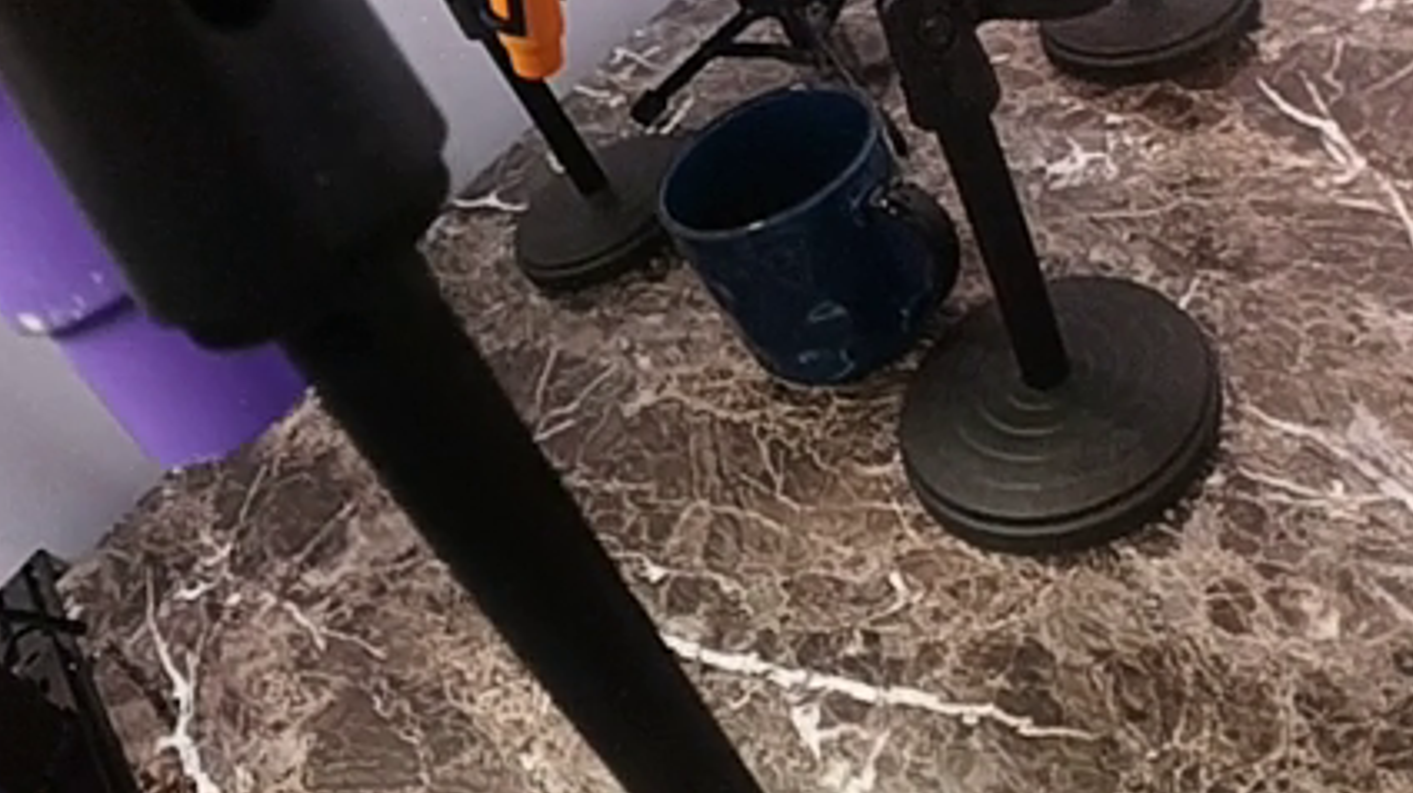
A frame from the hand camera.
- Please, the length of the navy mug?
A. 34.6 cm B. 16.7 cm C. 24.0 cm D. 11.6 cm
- D
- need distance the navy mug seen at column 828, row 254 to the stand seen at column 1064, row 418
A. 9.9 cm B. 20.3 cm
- A
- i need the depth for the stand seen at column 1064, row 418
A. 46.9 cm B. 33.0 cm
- B
